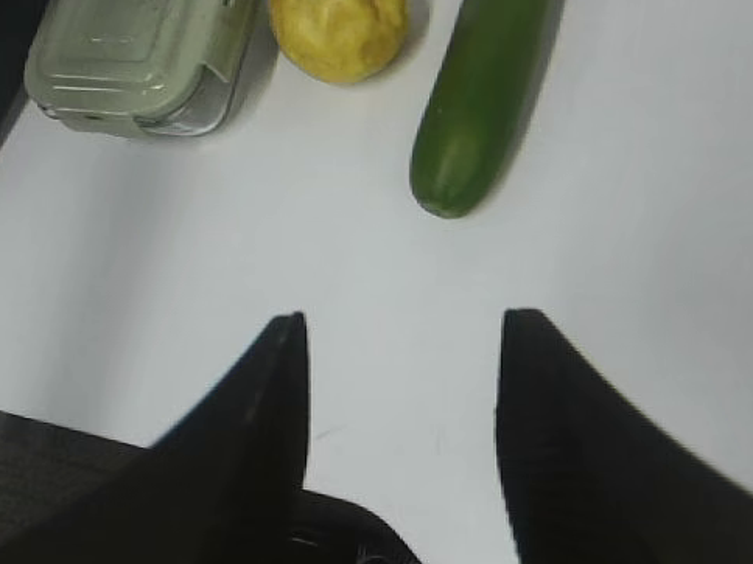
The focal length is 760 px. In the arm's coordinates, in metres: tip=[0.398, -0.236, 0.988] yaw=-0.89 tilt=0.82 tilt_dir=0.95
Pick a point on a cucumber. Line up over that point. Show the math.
Cucumber: at (489, 47)
Spot straight below the gripper: (530, 435)
Error right in the image ~ -0.003 m
Error up in the image ~ 0.163 m
Image right, in the arm's axes = (cos(yaw), sin(yaw)) = (cos(-0.89), sin(-0.89)) = (0.629, -0.777)
Image up, in the arm's axes = (-sin(yaw), cos(yaw)) = (0.777, 0.629)
Move = error right * image right + error up * image up = -0.003 * (0.629, -0.777) + 0.163 * (0.777, 0.629) = (0.125, 0.105) m
New position = tip + move = (0.398, -0.236) + (0.125, 0.105) = (0.523, -0.131) m
Length of the move = sqrt(0.125**2 + 0.105**2) = 0.163 m
Already lined up (within 0.02 m)? 0.163 >= 0.02, so no
